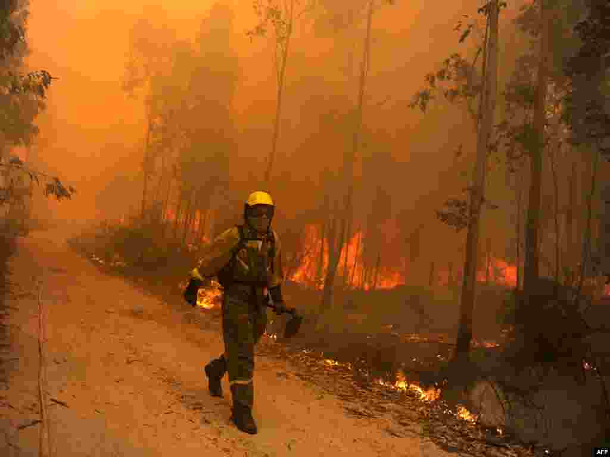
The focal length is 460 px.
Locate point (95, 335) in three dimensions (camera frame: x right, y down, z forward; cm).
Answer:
(-326, 166, 716)

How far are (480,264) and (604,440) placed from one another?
115 ft

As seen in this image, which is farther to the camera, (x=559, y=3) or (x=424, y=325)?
(x=424, y=325)

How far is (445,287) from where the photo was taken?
38188mm

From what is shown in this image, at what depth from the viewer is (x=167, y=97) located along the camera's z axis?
33031 millimetres

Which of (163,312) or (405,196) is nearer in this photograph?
(163,312)

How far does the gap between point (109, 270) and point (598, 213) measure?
2727 centimetres

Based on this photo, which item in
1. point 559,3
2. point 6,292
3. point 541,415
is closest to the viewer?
point 541,415

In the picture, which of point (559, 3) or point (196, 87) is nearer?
point (559, 3)

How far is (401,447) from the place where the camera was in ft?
15.5

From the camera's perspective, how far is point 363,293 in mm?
27328

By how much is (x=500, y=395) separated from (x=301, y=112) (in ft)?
98.8

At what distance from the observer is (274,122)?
18328mm

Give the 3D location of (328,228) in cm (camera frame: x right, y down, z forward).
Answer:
(158, -2, 3105)

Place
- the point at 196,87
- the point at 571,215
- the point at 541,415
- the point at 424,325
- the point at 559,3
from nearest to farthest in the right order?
1. the point at 541,415
2. the point at 559,3
3. the point at 424,325
4. the point at 571,215
5. the point at 196,87

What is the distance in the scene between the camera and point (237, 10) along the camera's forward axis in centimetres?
3159

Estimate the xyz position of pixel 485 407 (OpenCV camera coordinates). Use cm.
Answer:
(250, 249, 640)

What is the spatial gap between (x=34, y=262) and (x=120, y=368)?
1190 cm

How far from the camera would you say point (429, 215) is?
145 ft

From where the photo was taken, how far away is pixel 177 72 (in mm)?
32750

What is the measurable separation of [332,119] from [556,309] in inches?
942

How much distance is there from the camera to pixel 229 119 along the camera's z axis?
107 ft

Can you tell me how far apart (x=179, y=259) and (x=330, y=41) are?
1851cm
